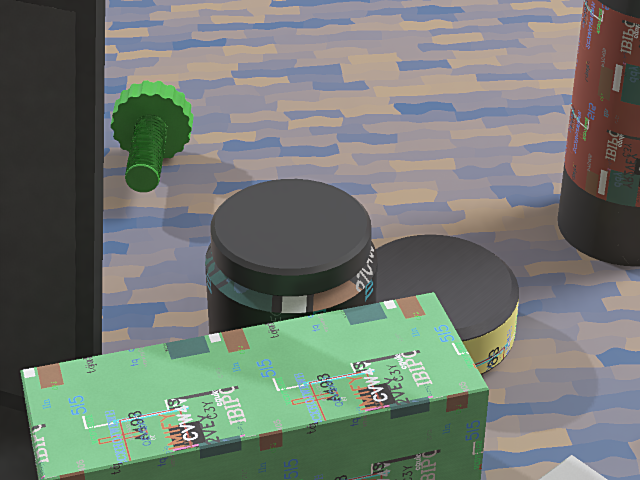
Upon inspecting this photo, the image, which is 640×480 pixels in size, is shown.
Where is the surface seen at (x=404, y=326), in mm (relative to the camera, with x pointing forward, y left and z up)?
(607, -35, -36)

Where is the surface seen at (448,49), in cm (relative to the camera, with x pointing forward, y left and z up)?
(99.4, -8.7, 12.9)

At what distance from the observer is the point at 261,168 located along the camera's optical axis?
34.63 inches

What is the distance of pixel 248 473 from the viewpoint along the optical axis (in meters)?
0.566

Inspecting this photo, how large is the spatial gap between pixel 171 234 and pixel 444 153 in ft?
0.588

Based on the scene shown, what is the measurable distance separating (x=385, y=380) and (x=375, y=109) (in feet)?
1.243

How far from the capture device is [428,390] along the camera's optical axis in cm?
57.6

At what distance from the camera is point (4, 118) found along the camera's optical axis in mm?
632

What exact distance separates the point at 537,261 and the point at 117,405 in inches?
12.37

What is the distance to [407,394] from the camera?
0.574m

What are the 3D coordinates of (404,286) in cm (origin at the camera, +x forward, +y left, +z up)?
(73.4, -4.2, -2.3)

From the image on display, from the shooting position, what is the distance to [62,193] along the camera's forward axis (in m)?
0.636

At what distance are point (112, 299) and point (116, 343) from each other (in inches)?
1.42

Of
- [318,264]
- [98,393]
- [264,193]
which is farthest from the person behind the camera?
[264,193]

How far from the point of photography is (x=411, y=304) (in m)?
0.618

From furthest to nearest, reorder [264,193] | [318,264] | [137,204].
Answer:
[137,204] → [264,193] → [318,264]

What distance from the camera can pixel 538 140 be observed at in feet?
2.968

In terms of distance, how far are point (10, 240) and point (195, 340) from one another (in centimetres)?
11.2

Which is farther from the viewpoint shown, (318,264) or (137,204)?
(137,204)

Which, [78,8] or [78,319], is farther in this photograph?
[78,319]

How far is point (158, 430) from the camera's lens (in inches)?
21.96
